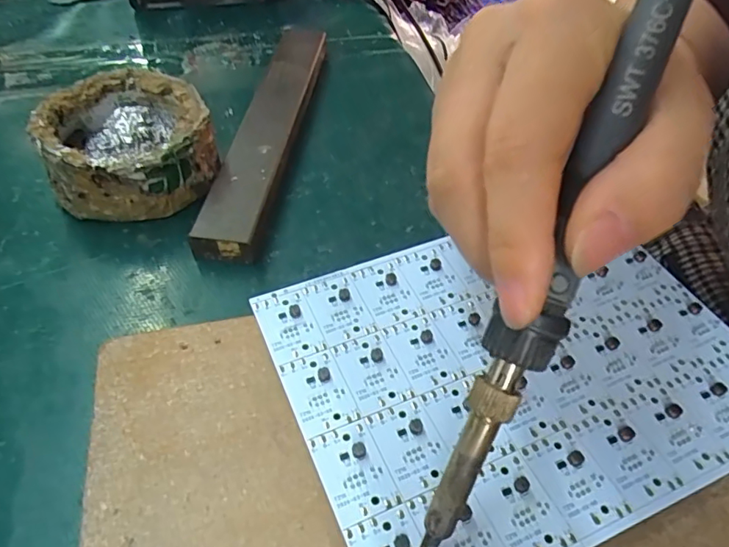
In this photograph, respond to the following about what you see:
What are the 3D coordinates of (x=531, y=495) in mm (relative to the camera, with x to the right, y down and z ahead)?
(52, 69, 168)

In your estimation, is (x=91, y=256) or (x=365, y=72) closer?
(x=91, y=256)

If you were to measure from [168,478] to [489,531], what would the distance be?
4.09 inches

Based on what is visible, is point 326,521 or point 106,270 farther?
point 106,270

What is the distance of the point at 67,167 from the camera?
23.9 cm

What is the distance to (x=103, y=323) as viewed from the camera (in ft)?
0.738

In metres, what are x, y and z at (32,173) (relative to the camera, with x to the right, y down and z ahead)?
(-0.182, -0.055, 0.283)

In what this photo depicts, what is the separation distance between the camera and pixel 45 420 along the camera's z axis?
0.636 ft

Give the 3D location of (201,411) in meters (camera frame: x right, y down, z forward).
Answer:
(-0.059, 0.050, 0.190)

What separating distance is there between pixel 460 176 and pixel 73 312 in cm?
18.0

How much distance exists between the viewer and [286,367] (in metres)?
0.193

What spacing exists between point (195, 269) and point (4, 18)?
31.0 centimetres

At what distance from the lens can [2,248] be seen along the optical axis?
248 millimetres

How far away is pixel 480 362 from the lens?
20.0 centimetres

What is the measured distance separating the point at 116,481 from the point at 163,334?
59mm

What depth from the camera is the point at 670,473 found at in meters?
0.175

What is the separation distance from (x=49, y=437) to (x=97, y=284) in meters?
0.073

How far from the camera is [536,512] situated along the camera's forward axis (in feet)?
0.541

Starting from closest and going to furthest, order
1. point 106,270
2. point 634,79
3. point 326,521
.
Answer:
point 634,79
point 326,521
point 106,270

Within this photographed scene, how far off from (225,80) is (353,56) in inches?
3.75

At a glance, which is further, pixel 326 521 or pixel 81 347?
pixel 81 347

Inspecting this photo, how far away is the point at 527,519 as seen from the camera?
16.4cm

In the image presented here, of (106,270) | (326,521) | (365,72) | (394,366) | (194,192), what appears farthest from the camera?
(365,72)
